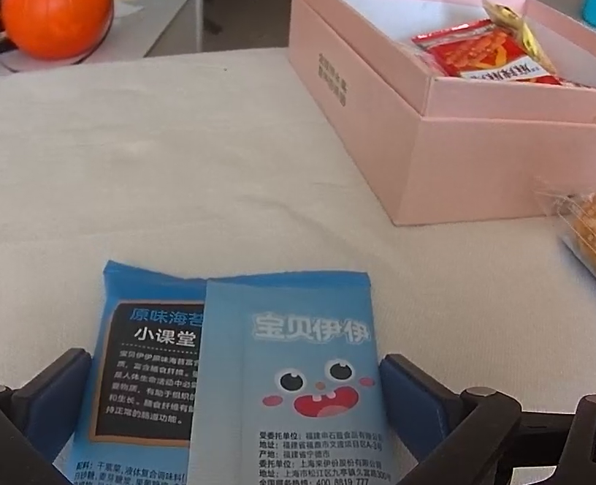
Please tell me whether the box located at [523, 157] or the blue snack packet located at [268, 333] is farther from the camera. the box
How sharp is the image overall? The image is a little soft, though the larger printed characters can still be read.
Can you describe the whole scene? A blue packet with a smiling cartoon face and Chinese text sits between two dark gripper fingers over a table covered with a pale cloth. Behind it is a pink box with colorful packets inside, and a round orange object stands on another surface at the upper left.
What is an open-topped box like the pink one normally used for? It is normally used for holding and storing things.
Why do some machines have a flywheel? A flywheel stores rotational energy and helps keep the machine's speed steady.
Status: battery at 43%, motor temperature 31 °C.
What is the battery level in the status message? 43%
